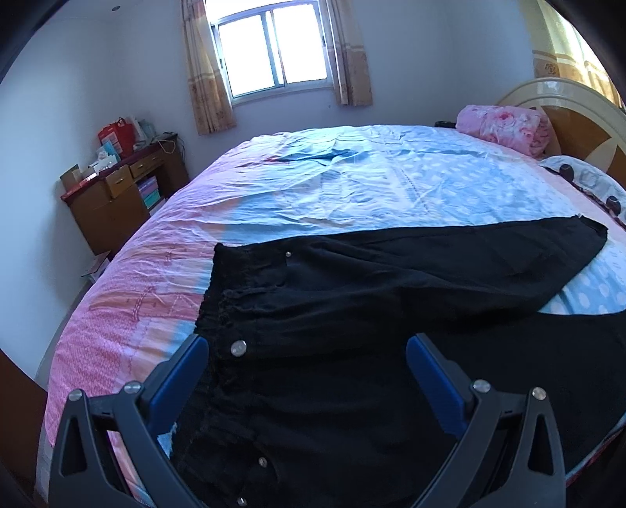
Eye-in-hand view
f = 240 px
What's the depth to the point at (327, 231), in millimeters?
approx. 355mm
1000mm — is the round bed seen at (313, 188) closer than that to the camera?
yep
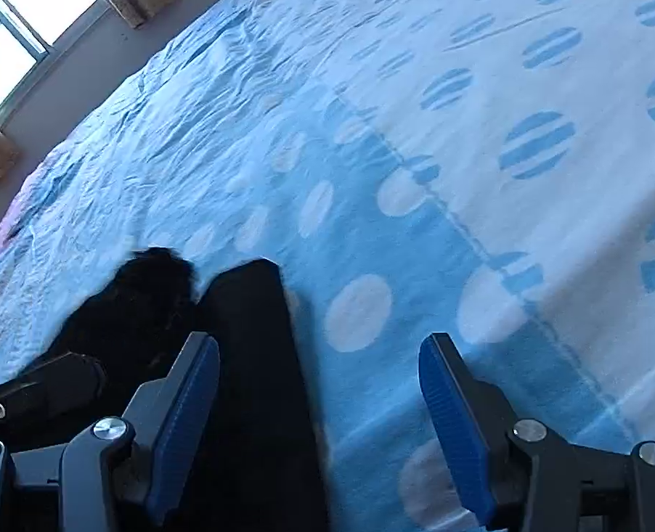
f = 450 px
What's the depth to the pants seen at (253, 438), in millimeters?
approx. 147mm
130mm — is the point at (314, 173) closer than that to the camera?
nope
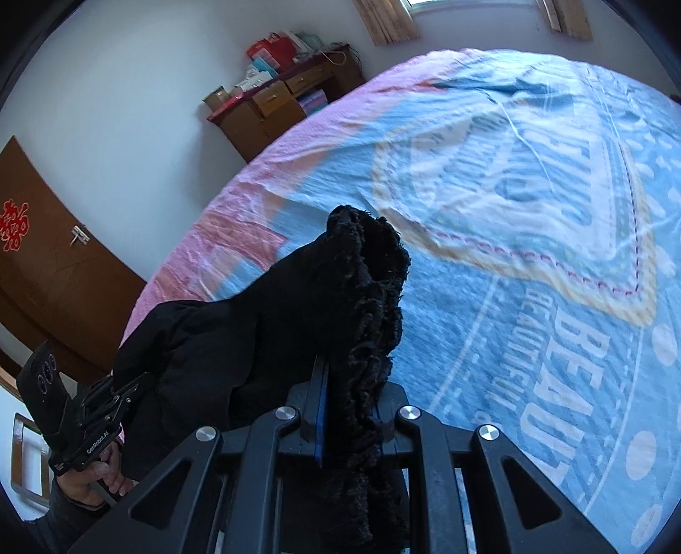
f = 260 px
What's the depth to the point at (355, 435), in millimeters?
approx. 77mm
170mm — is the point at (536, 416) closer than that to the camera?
yep
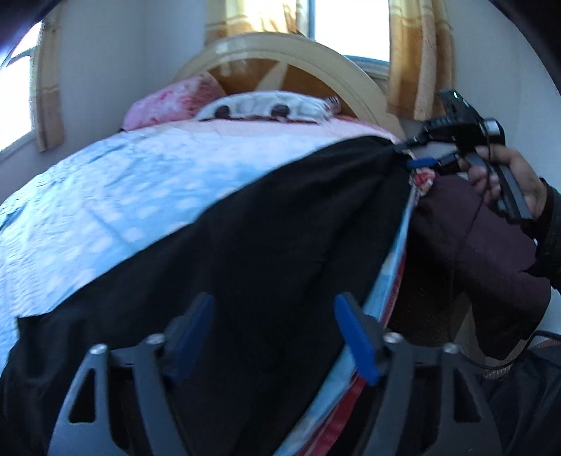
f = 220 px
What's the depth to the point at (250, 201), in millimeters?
approx. 228mm
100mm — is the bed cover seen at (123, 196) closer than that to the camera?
nope
